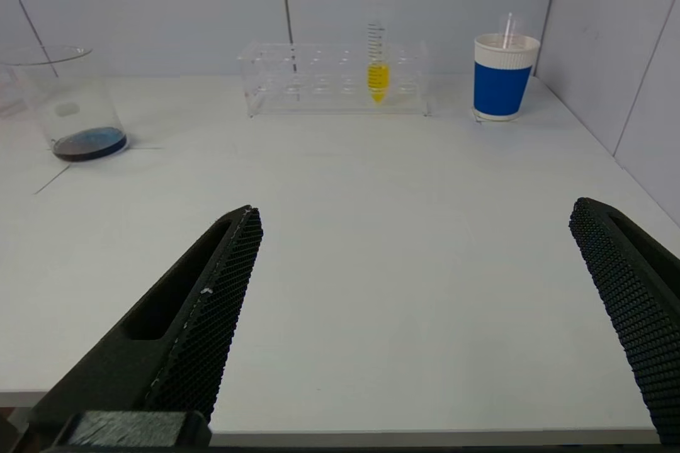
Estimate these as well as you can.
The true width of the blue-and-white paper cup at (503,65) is 6.3 cm.
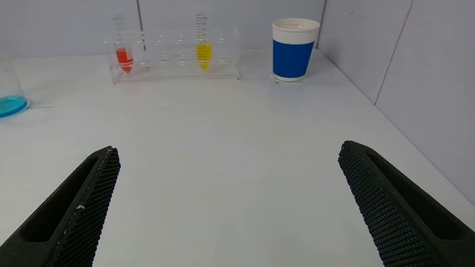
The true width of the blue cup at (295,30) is 6.3 cm.
